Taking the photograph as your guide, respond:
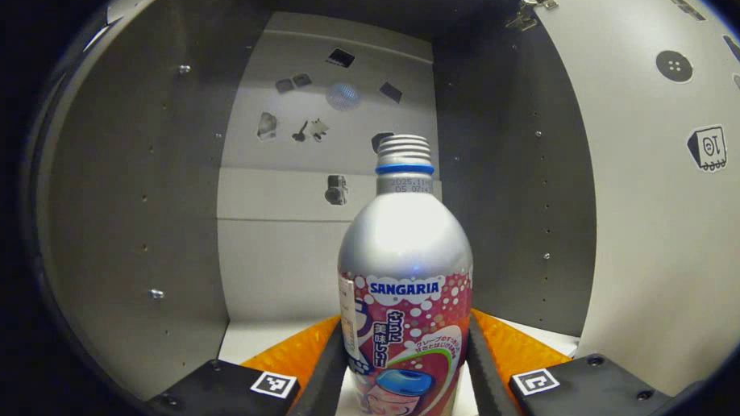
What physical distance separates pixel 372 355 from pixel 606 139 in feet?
0.87

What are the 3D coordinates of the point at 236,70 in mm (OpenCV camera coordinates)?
(-195, -212, 277)

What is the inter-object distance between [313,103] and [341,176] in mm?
137

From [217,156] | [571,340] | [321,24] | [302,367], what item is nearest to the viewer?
[302,367]

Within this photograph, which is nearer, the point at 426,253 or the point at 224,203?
the point at 426,253

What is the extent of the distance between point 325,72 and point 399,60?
155 mm

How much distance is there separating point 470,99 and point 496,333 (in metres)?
0.38

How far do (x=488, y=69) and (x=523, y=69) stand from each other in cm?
7.1

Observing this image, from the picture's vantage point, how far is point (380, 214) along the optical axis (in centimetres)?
10.4

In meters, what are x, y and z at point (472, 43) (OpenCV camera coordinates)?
(0.166, -0.321, 0.331)

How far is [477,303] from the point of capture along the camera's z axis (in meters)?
0.33

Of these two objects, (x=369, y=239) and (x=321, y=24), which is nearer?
(x=369, y=239)

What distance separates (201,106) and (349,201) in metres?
0.23

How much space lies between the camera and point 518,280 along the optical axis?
0.26 meters

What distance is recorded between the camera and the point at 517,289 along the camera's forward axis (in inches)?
10.27

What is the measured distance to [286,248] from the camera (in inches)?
12.66

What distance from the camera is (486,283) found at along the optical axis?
312 mm

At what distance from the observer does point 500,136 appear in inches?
11.63

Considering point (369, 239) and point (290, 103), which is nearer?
point (369, 239)

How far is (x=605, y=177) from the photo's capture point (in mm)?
159

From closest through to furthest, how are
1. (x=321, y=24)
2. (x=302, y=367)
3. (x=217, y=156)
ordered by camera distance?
1. (x=302, y=367)
2. (x=217, y=156)
3. (x=321, y=24)

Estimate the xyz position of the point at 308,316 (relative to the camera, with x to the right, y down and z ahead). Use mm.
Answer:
(-90, 172, 327)

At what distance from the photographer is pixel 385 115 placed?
39.5 cm
